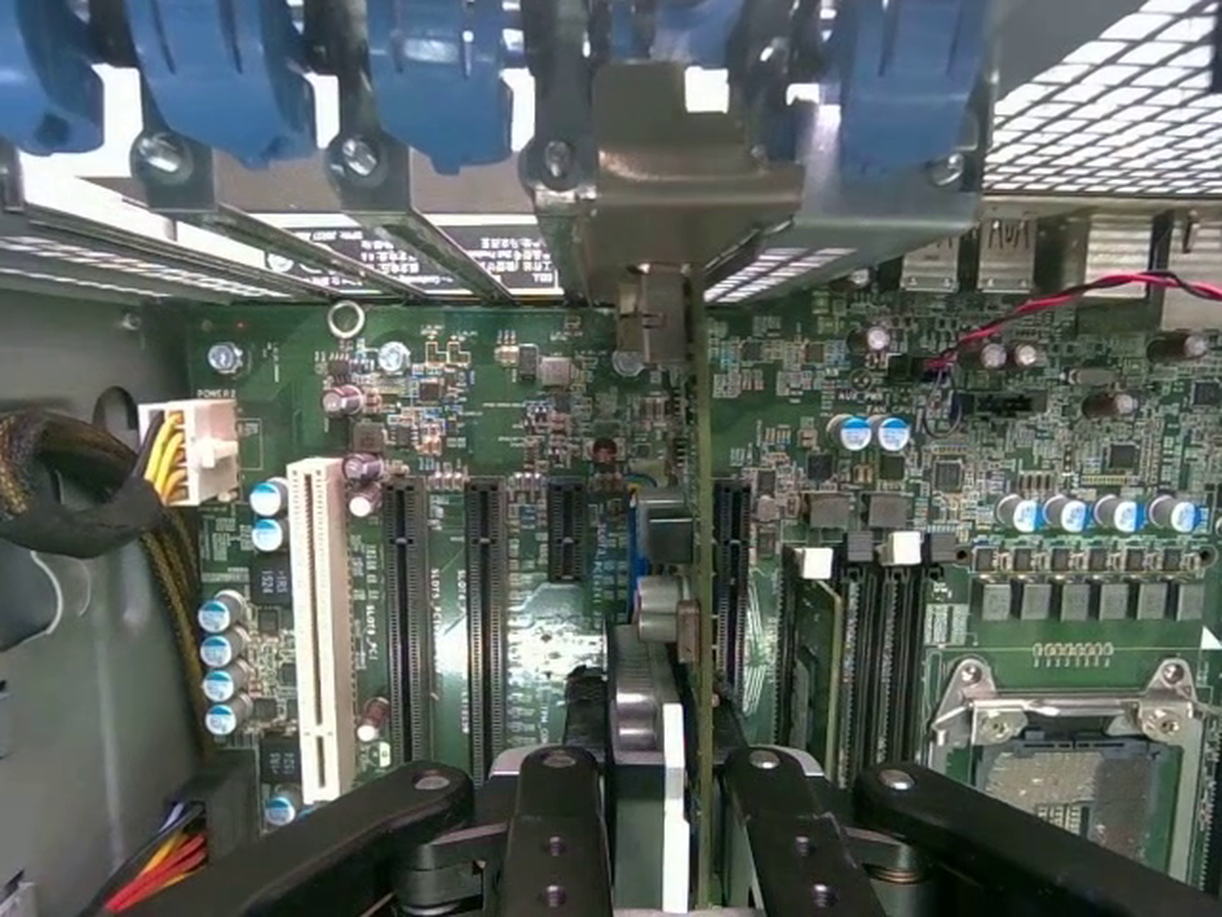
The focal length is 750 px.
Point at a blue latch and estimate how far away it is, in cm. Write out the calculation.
Position in the image: (440, 75)
Opposite edges: (374, 88), (504, 83)
Apparent size = sqrt((504 - 374)**2 + (88 - 83)**2) = 130 px
True size ~ 1.1 cm
Distance from the camera = focal length * true size / apparent size = 750 * 1.1 / 130 = 6.3 cm
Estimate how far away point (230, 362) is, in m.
0.183
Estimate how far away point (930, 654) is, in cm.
20.0
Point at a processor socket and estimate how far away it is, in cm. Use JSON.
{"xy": [1068, 763], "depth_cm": 20.2}
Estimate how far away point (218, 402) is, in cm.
17.9
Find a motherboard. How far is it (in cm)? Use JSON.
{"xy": [497, 383], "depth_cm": 18.8}
